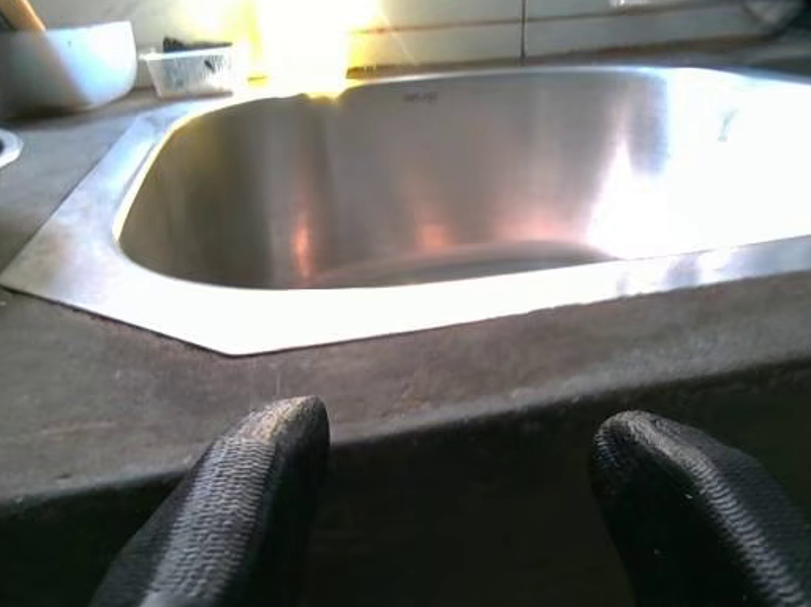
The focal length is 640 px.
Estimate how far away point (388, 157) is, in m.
0.570
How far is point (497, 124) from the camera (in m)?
0.573
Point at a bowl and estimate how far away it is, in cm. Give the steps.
Pixel: (68, 68)
Endpoints: (35, 31), (41, 113)
Apparent span = sqrt((41 - 35)^2 + (113 - 31)^2) = 82 px
Physical span: about 5.3 cm
Depth = focal length * physical span / apparent span = 640 * 5.3 / 82 = 41.4 cm
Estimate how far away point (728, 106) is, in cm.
48.2
